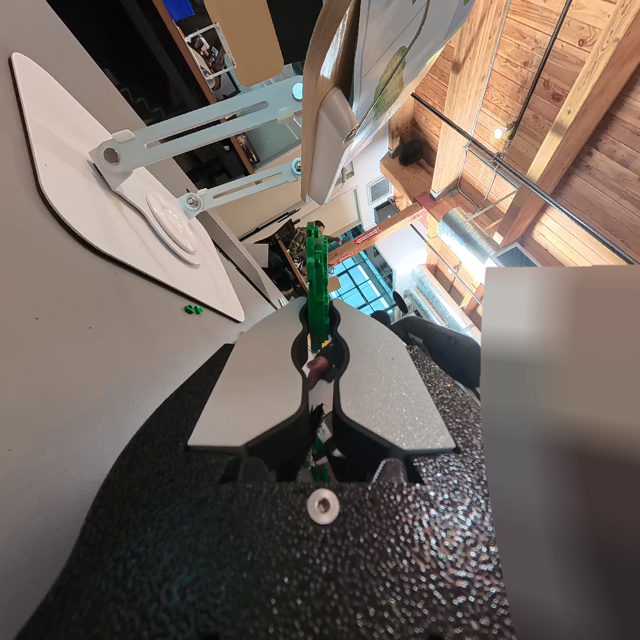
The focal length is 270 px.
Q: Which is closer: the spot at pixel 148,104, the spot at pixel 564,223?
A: the spot at pixel 148,104
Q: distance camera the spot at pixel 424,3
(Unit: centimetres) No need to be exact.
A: around 14 cm
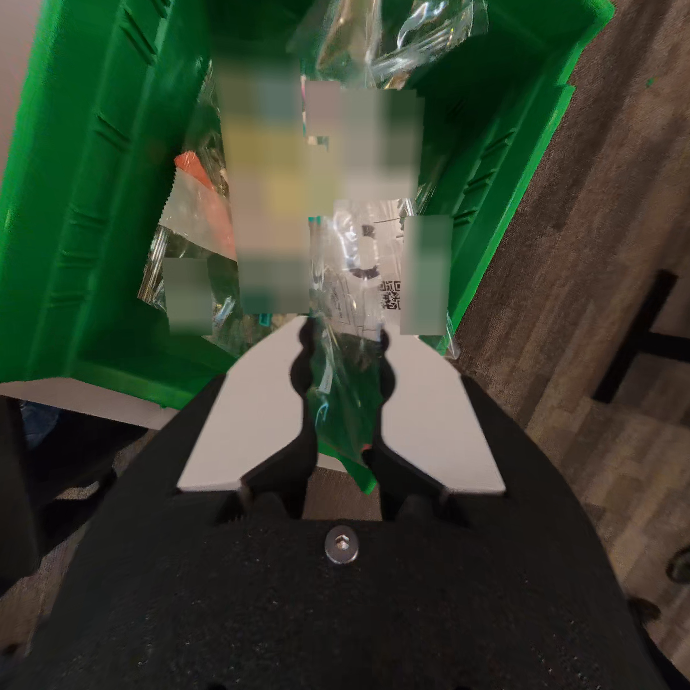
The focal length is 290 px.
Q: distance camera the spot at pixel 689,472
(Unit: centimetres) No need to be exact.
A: around 143 cm
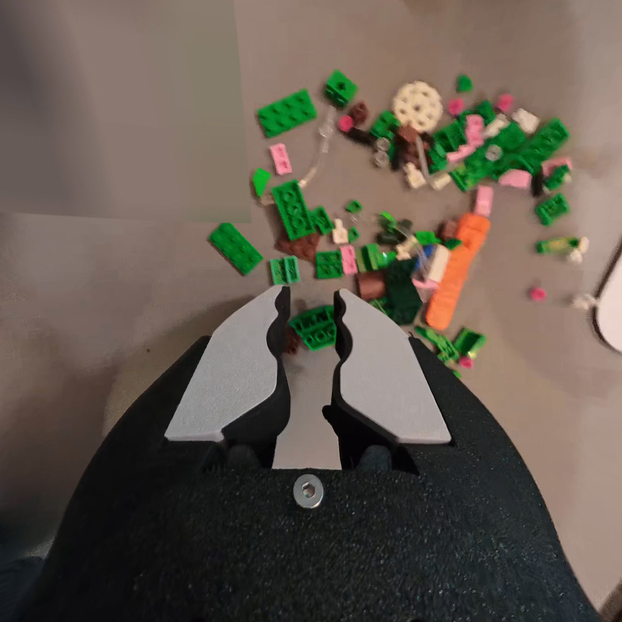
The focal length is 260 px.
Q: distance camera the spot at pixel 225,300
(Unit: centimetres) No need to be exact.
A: around 17 cm
